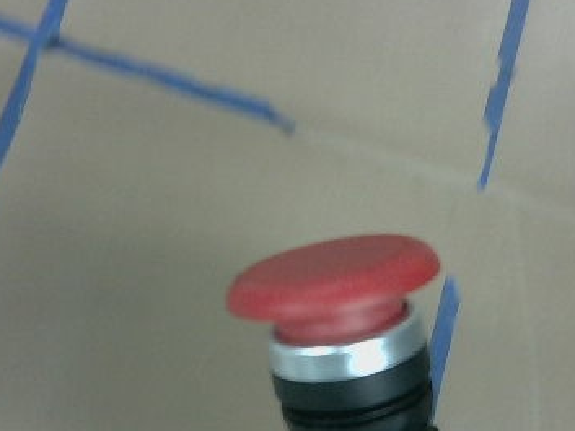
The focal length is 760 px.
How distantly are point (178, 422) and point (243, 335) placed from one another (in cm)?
5.1

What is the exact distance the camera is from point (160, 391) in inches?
13.94

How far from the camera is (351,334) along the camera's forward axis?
0.450 ft

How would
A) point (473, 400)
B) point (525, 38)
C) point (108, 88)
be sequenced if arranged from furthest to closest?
point (525, 38) → point (108, 88) → point (473, 400)

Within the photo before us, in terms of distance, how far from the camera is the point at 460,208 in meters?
0.393

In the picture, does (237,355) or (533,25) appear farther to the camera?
(533,25)

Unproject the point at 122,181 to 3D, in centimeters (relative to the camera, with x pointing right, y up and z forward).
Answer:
(-8.2, 1.7, 38.7)

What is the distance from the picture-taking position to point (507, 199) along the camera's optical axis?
1.301 feet

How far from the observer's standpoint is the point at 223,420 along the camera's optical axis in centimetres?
35.1

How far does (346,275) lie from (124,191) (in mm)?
267

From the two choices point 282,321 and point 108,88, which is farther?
point 108,88

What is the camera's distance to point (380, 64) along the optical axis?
1.370 feet

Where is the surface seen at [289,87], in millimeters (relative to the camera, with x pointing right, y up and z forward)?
(1, 68, 409)

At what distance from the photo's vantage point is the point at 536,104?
41.6 cm

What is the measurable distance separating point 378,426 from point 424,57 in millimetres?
313

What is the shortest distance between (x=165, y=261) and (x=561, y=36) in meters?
0.254

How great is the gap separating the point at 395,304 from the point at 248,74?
11.40 inches

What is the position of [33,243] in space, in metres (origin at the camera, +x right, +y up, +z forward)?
(-0.123, -0.014, 0.374)

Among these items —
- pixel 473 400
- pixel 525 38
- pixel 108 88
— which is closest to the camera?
pixel 473 400

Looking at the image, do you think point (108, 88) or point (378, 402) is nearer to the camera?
point (378, 402)

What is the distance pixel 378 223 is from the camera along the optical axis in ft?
1.272

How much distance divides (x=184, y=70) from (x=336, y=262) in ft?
0.938

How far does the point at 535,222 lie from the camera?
15.49 inches
